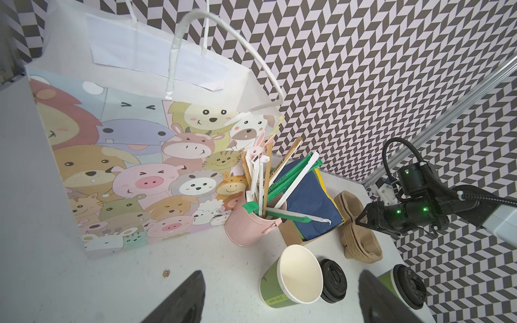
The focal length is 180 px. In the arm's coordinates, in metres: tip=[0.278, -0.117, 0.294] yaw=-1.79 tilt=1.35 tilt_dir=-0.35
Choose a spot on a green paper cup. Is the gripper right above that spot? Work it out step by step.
Green paper cup: at (291, 281)
Where the gripper would land: below the image
Offset right in the image ≈ 0.155 m
Offset up in the image ≈ 0.088 m
Image right, in the arm's axes = (cos(yaw), sin(yaw)) = (cos(-1.79), sin(-1.79)) = (-0.217, -0.976)
Image up, in the arm's axes = (-sin(yaw), cos(yaw)) = (0.976, -0.217)
Move = offset right × image right + offset up × image up = 0.155 × (-0.217, -0.976) + 0.088 × (0.976, -0.217) = (0.052, -0.170) m
Target = tip + move = (0.278, -0.117) + (0.052, -0.170) = (0.330, -0.287) m
Length of the move = √(0.052² + (-0.170)²) = 0.178 m
Lined up (within 0.02 m)? 0.178 ≥ 0.02, so no
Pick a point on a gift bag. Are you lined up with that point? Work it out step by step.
Gift bag: at (153, 111)
Where the gripper would land: below the image
Offset right in the image ≈ -0.104 m
Offset up in the image ≈ 0.104 m
Image right, in the arm's axes = (cos(yaw), sin(yaw)) = (cos(-1.79), sin(-1.79)) = (-0.217, -0.976)
Image up, in the arm's axes = (-sin(yaw), cos(yaw)) = (0.976, -0.217)
Move = offset right × image right + offset up × image up = -0.104 × (-0.217, -0.976) + 0.104 × (0.976, -0.217) = (0.124, 0.079) m
Target = tip + move = (0.278, -0.117) + (0.124, 0.079) = (0.402, -0.038) m
Length of the move = √(0.124² + 0.079²) = 0.147 m
Lined up (within 0.02 m)? 0.147 ≥ 0.02, so no
